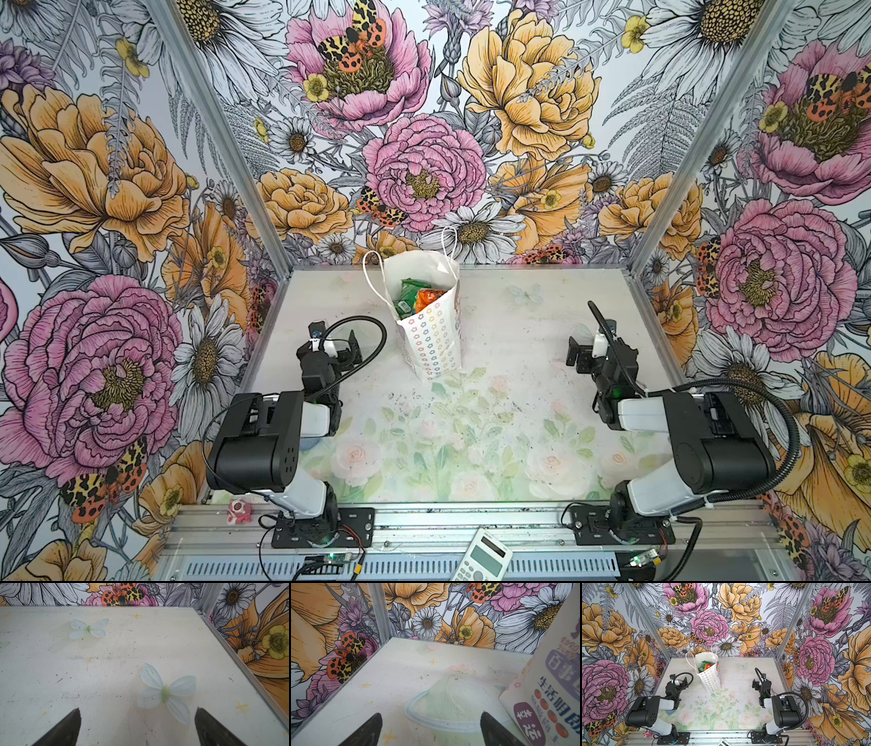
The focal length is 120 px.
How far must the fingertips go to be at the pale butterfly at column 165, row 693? 0.117m
